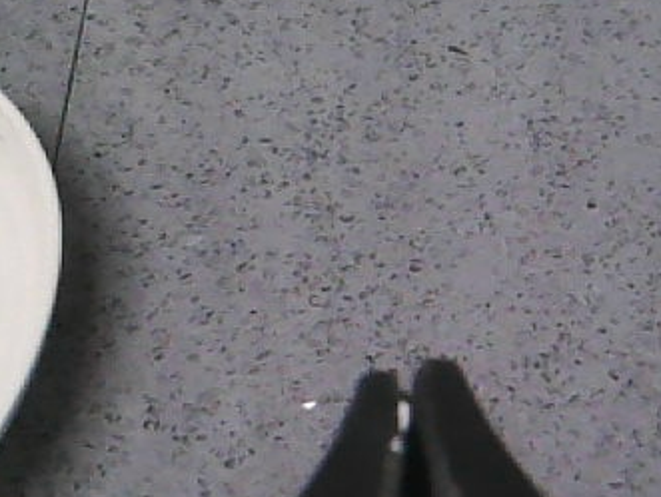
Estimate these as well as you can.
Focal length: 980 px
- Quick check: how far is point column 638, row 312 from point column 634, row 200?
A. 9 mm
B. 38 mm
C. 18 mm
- B.
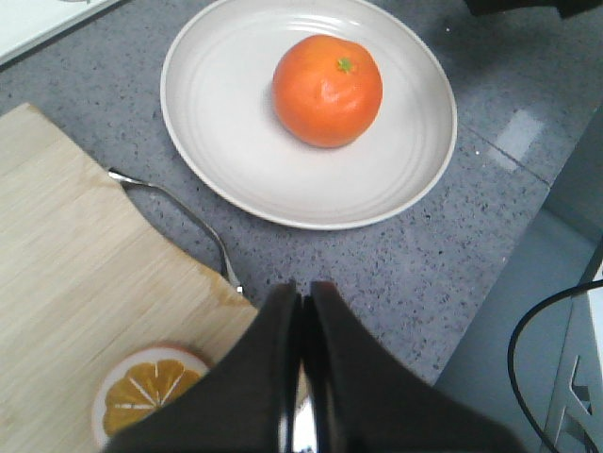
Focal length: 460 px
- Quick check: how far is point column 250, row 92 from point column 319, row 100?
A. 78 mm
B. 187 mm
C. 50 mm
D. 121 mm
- A.
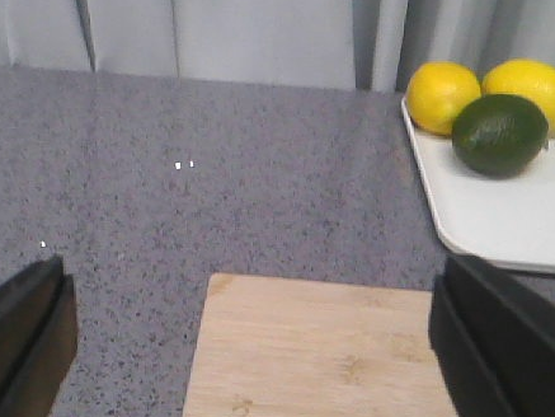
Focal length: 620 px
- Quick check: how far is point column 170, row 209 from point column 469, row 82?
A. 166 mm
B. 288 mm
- B.
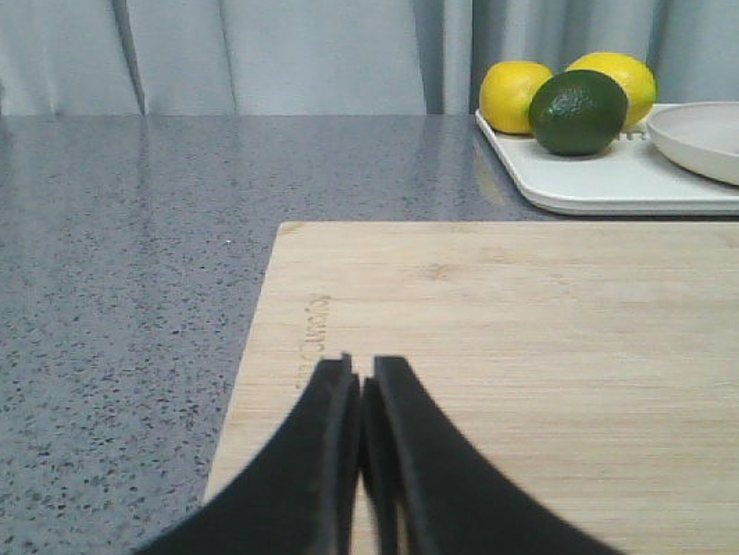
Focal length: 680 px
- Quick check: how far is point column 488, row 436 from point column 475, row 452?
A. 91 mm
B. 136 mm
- B.
